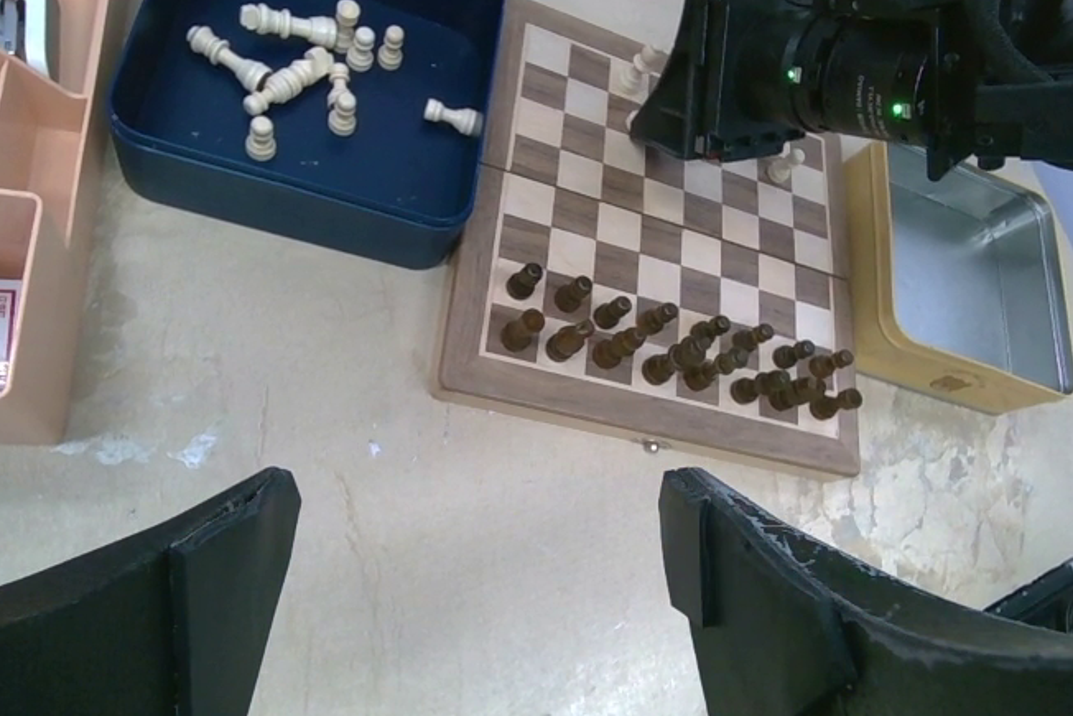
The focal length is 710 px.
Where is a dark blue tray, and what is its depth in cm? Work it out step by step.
Location: (361, 216)
Endpoints: (121, 66), (422, 112)
Span in pixels = √((422 − 121)² + (112 − 66)²) = 304 px
Physical span ≈ 16.9 cm
Distance from the camera = focal length × physical span ÷ span in pixels = 710 × 16.9 ÷ 304 = 39.5 cm
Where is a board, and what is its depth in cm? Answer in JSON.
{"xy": [705, 237], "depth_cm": 47.7}
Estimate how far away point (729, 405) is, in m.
0.444
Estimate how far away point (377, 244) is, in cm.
39.6
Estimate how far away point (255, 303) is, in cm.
38.3
